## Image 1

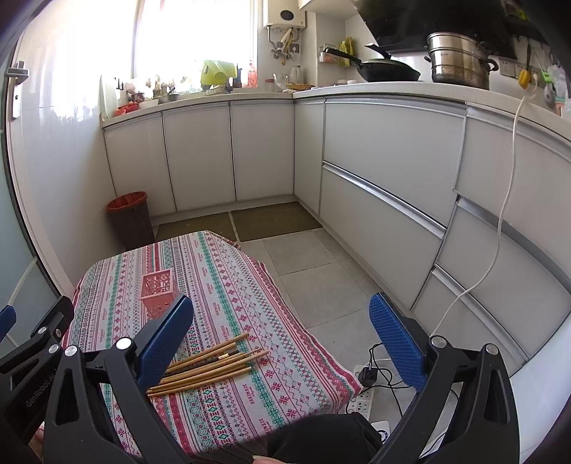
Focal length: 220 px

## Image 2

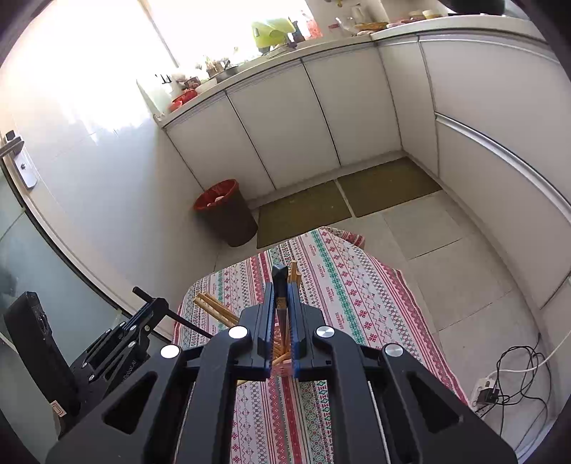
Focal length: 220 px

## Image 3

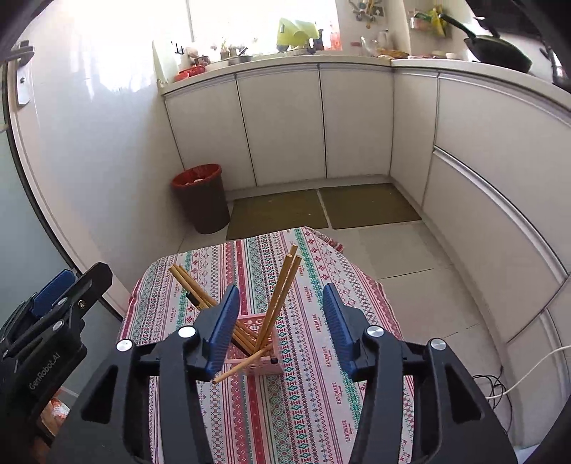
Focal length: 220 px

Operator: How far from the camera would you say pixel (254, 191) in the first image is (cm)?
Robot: ~144.8 cm
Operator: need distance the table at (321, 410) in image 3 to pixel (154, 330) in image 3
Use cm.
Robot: ~38.8 cm
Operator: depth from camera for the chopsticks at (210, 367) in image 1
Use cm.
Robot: ~33.4 cm
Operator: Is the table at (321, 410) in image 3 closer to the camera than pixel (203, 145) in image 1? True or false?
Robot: true
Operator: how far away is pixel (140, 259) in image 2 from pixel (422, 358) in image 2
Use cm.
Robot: ~85.4 cm
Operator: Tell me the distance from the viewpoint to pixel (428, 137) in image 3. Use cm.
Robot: ~71.8 cm
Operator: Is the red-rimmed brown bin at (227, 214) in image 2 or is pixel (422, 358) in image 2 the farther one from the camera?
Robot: the red-rimmed brown bin at (227, 214) in image 2
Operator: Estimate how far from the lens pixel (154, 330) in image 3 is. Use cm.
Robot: ~40.8 cm
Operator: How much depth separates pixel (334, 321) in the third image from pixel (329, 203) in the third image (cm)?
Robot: ~108.5 cm
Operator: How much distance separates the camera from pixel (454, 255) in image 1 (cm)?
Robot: ~44.8 cm
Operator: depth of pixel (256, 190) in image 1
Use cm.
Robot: ~144.5 cm
